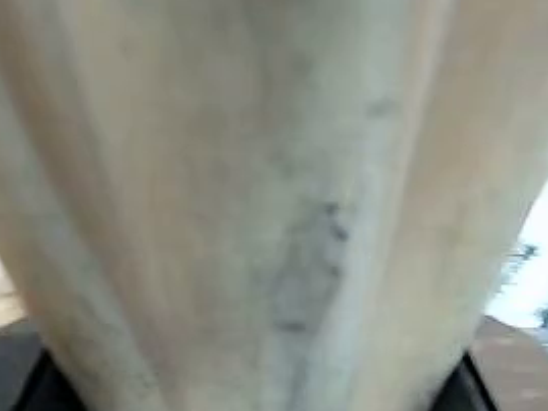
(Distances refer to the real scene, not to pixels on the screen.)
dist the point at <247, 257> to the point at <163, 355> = 1.6cm
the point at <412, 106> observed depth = 4.6cm
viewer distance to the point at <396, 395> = 6.7cm
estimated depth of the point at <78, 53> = 4.3cm
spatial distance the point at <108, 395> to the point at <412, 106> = 4.5cm
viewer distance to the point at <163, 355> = 6.0cm
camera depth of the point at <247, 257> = 5.3cm
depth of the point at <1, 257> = 5.6cm
